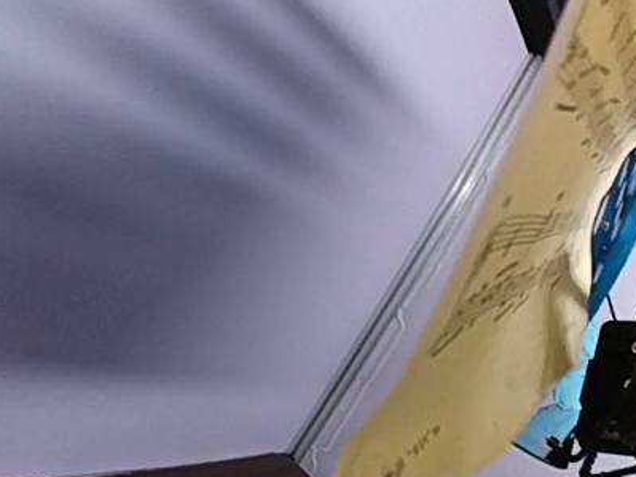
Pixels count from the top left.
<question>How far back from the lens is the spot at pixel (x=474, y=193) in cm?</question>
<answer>98.7 centimeters</answer>
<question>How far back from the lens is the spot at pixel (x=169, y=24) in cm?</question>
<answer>46.5 centimeters</answer>
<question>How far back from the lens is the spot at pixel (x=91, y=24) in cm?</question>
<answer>41.1 centimeters</answer>
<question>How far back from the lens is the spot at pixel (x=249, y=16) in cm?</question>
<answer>52.2 centimeters</answer>
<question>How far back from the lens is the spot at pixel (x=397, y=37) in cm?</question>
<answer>70.0 centimeters</answer>
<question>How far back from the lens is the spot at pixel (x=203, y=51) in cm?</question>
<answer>50.4 centimeters</answer>
